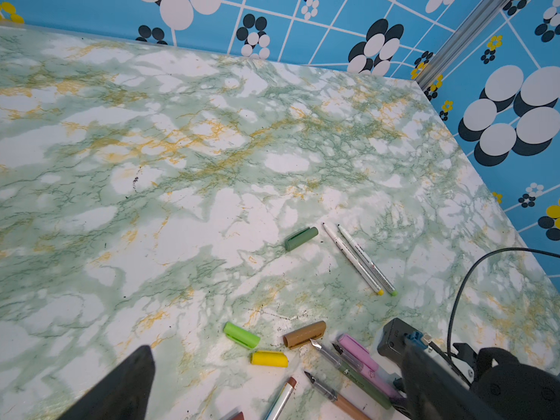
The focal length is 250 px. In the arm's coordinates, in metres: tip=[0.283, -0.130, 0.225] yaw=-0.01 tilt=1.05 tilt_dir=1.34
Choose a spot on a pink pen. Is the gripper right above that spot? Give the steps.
Pink pen: pixel (350, 345)
Where the gripper would land: (201, 371)
Offset right in the image ≈ 0.178 m
Offset up in the image ≈ 0.025 m
Image right, in the arm's axes = (cos(yaw), sin(yaw)) = (cos(-0.01), sin(-0.01)) = (1.000, -0.010)
Image up, in the arm's axes = (-sin(yaw), cos(yaw)) = (0.010, 1.000)
Move = offset right × image right + offset up × image up = 0.178 × (1.000, -0.010) + 0.025 × (0.010, 1.000) = (0.178, 0.023) m
New position = tip + move = (0.283, -0.130) + (0.178, 0.023) = (0.461, -0.107) m
Distance to move = √(0.178² + 0.023²) = 0.179 m
Lined up (within 0.02 m)? 0.179 ≥ 0.02, so no
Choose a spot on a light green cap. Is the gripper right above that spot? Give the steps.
Light green cap: pixel (236, 333)
Where the gripper would land: (201, 371)
Offset right in the image ≈ 0.033 m
Offset up in the image ≈ 0.034 m
Image right, in the arm's axes = (cos(yaw), sin(yaw)) = (cos(-0.01), sin(-0.01)) = (1.000, -0.010)
Image up, in the arm's axes = (-sin(yaw), cos(yaw)) = (0.010, 1.000)
Move = offset right × image right + offset up × image up = 0.033 × (1.000, -0.010) + 0.034 × (0.010, 1.000) = (0.033, 0.034) m
New position = tip + move = (0.283, -0.130) + (0.033, 0.034) = (0.316, -0.096) m
Distance to move = √(0.033² + 0.034²) = 0.047 m
Lined up (within 0.02 m)? 0.047 ≥ 0.02, so no
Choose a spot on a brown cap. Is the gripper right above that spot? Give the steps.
Brown cap: pixel (295, 339)
Where the gripper would land: (201, 371)
Offset right in the image ≈ 0.103 m
Offset up in the image ≈ 0.030 m
Image right, in the arm's axes = (cos(yaw), sin(yaw)) = (cos(-0.01), sin(-0.01)) = (1.000, -0.010)
Image up, in the arm's axes = (-sin(yaw), cos(yaw)) = (0.010, 1.000)
Move = offset right × image right + offset up × image up = 0.103 × (1.000, -0.010) + 0.030 × (0.010, 1.000) = (0.103, 0.029) m
New position = tip + move = (0.283, -0.130) + (0.103, 0.029) = (0.386, -0.101) m
Distance to move = √(0.103² + 0.029²) = 0.107 m
Lined up (within 0.02 m)? 0.107 ≥ 0.02, so no
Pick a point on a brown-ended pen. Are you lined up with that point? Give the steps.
Brown-ended pen: pixel (320, 386)
Where the gripper would land: (201, 371)
Offset right in the image ≈ 0.132 m
Offset up in the image ≈ -0.015 m
Image right, in the arm's axes = (cos(yaw), sin(yaw)) = (cos(-0.01), sin(-0.01)) = (1.000, -0.010)
Image up, in the arm's axes = (-sin(yaw), cos(yaw)) = (0.010, 1.000)
Move = offset right × image right + offset up × image up = 0.132 × (1.000, -0.010) + (-0.015) × (0.010, 1.000) = (0.132, -0.016) m
New position = tip + move = (0.283, -0.130) + (0.132, -0.016) = (0.415, -0.146) m
Distance to move = √(0.132² + (-0.016)²) = 0.133 m
Lined up (within 0.02 m)? 0.133 ≥ 0.02, so no
